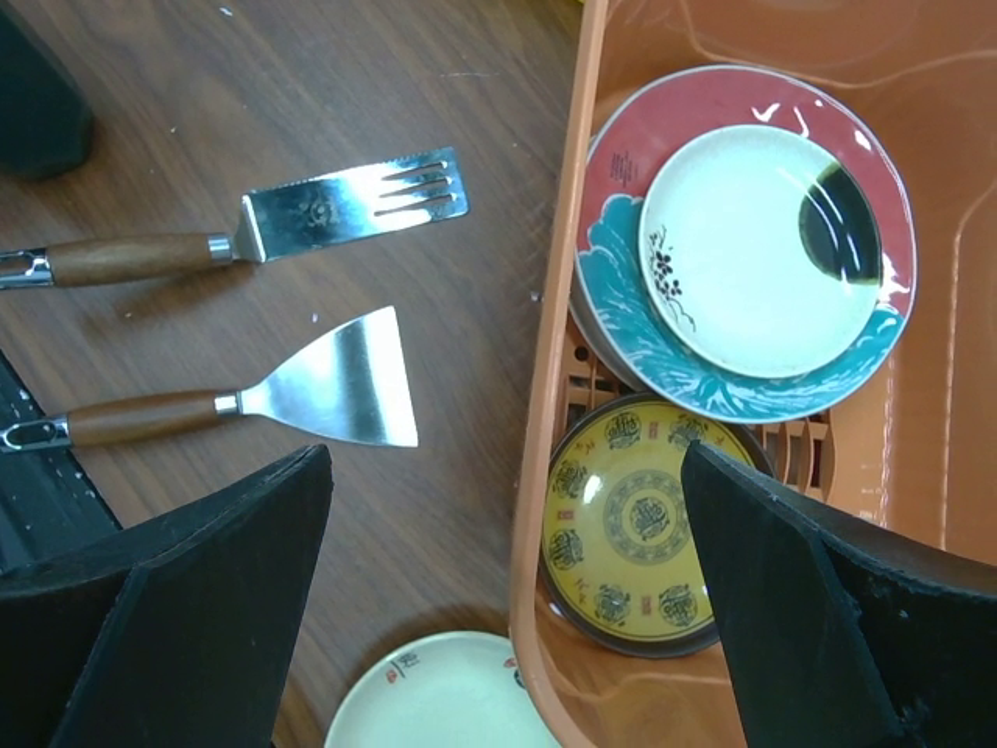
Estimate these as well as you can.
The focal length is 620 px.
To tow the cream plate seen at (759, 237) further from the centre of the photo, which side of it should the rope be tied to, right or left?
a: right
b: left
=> a
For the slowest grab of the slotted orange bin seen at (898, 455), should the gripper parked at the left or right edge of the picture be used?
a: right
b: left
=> b
